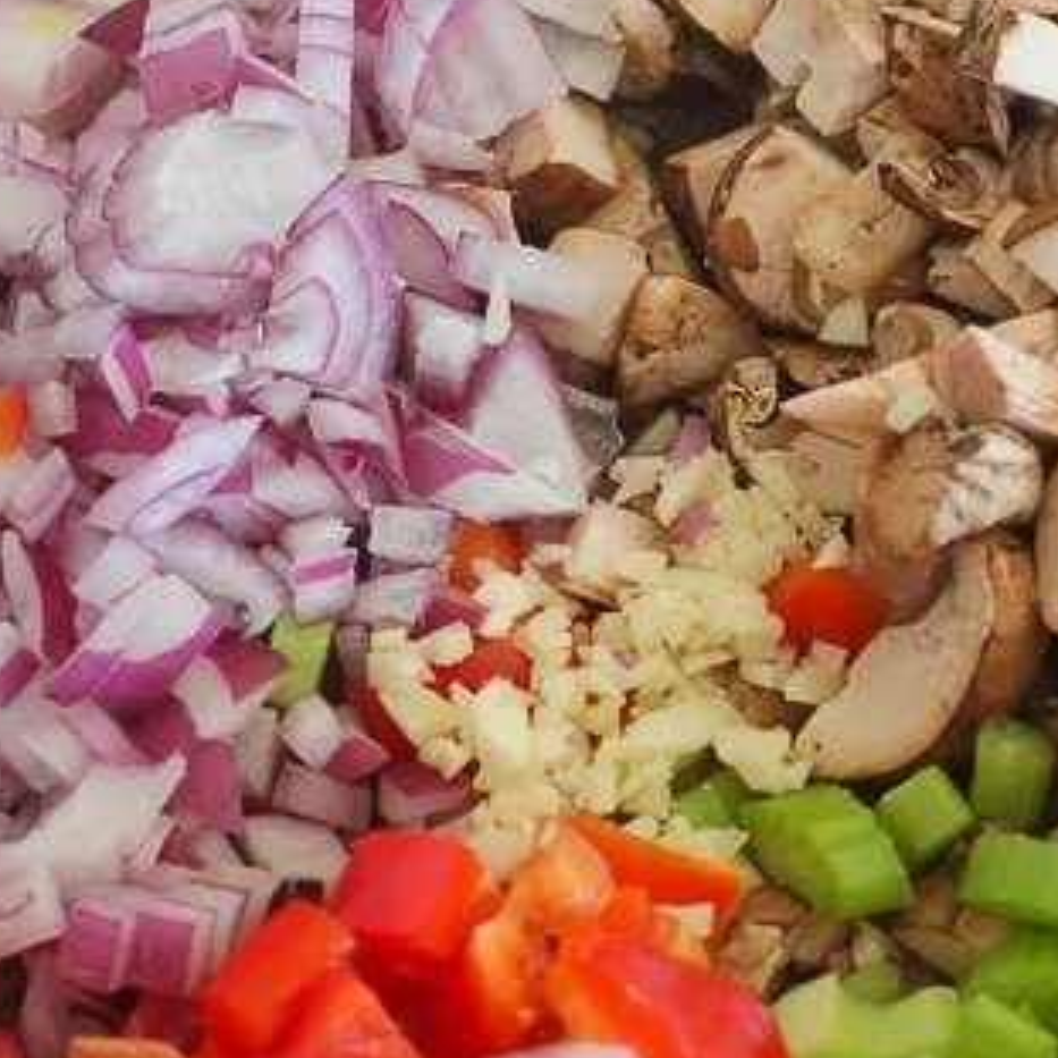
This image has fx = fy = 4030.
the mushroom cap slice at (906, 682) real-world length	1.4 inches
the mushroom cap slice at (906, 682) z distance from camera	21.3 inches
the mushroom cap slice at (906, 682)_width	0.6 inches
